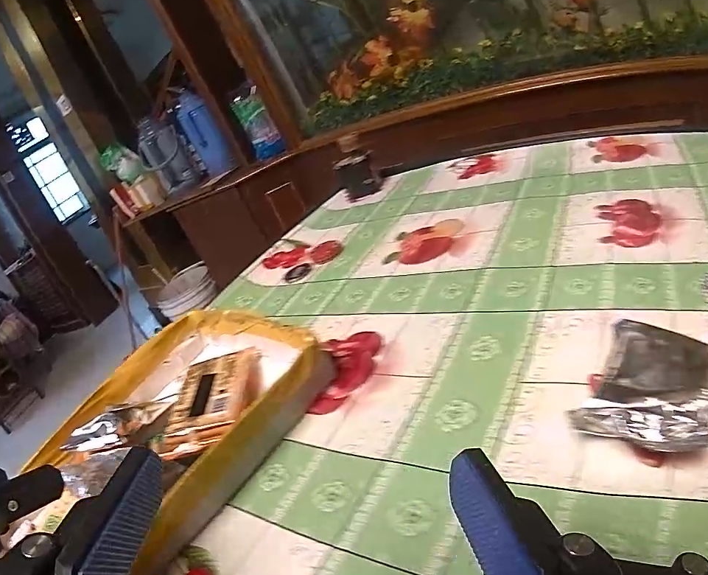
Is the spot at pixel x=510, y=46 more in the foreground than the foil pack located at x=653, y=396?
No

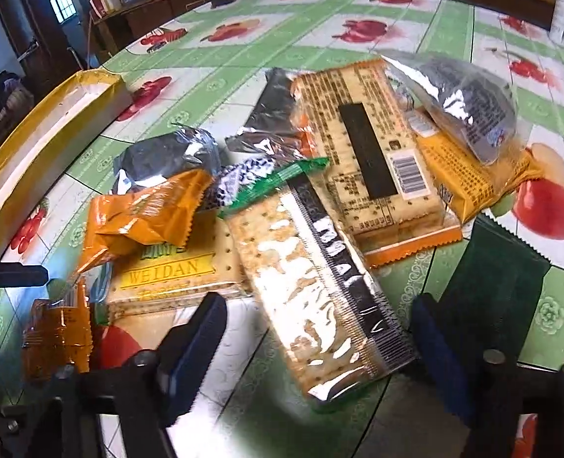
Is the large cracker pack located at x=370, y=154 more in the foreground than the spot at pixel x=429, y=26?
Yes

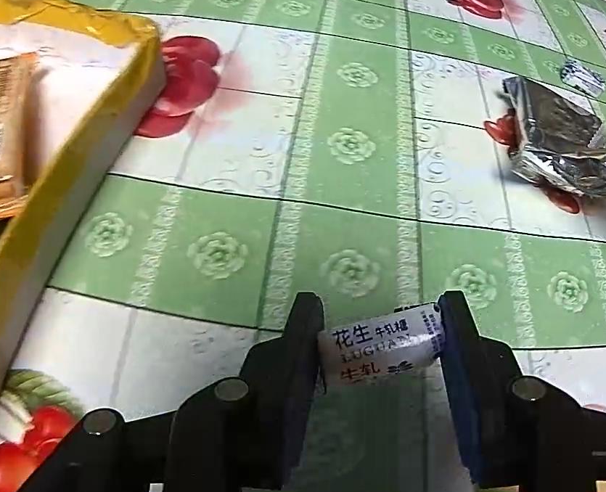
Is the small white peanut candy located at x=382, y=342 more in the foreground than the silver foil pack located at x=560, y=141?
Yes

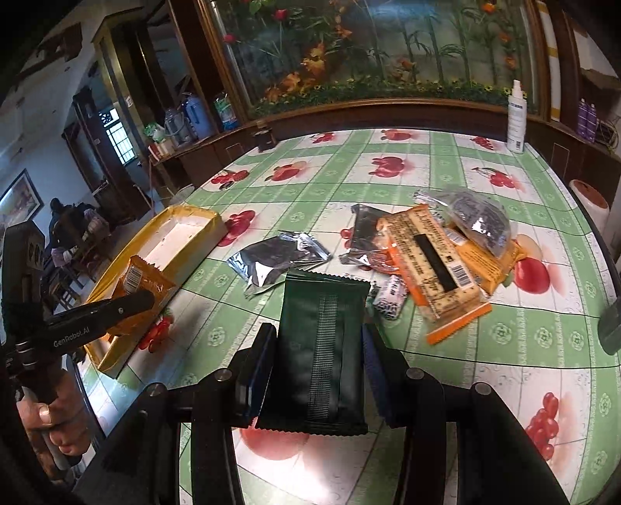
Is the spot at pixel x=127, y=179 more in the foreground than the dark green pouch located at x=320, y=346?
No

